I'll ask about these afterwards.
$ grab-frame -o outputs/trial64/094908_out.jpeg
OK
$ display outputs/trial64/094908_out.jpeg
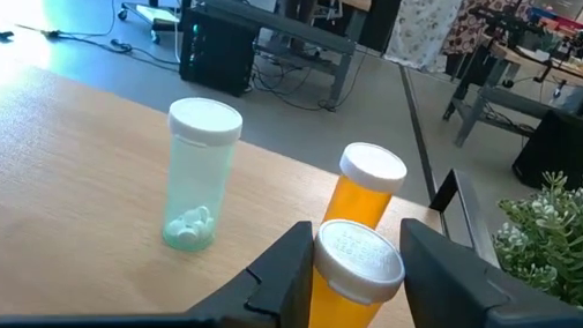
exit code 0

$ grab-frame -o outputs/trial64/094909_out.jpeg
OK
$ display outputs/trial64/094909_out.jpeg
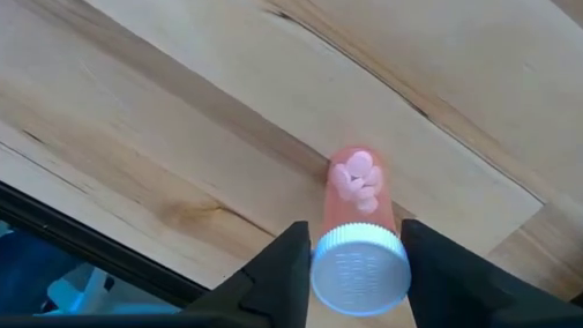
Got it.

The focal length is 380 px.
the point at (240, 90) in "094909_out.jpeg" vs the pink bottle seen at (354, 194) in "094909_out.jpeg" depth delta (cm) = 3.2
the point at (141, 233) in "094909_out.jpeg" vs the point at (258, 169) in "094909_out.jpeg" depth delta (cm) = 2.4
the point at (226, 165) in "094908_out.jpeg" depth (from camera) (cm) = 15.1
